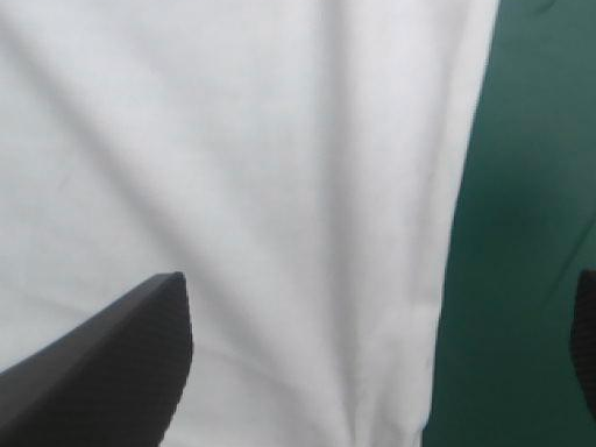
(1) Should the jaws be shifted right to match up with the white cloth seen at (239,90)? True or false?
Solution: False
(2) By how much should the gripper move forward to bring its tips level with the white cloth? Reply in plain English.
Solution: Close to 9.3 centimeters.
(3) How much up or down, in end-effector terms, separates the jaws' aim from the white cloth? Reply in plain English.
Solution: Move 2.6 centimeters up.
